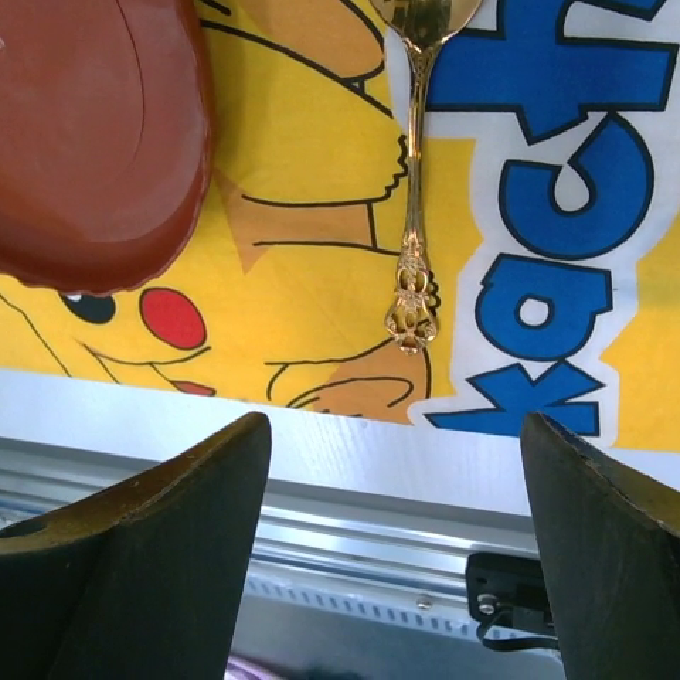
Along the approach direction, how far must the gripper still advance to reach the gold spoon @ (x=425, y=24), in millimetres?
76 mm
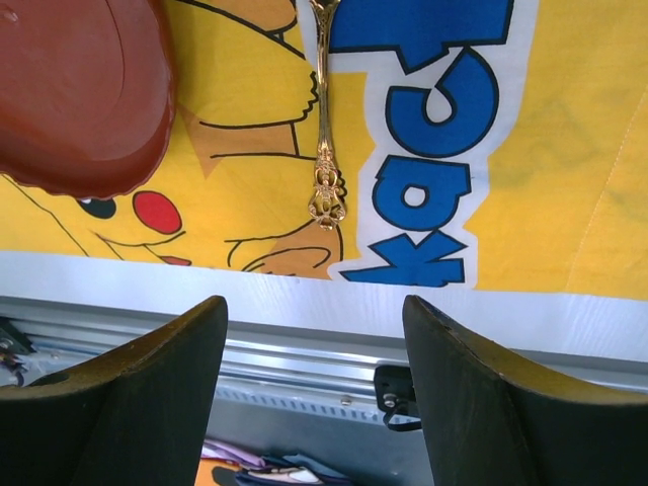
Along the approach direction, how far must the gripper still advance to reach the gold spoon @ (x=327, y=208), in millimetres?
73 mm
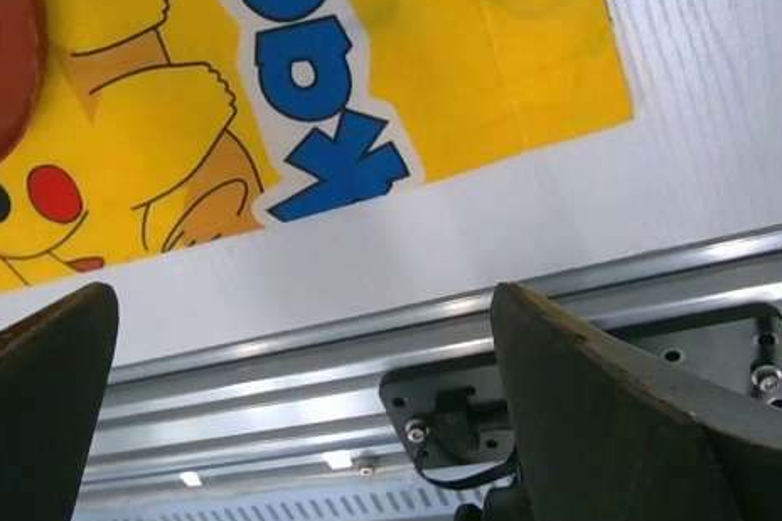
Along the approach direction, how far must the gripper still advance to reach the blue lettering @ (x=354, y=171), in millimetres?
131 mm
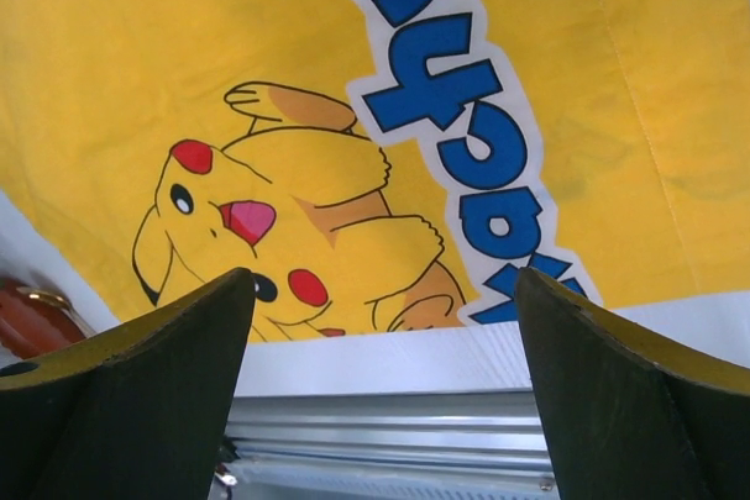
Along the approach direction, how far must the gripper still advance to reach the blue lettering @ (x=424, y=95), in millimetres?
110 mm
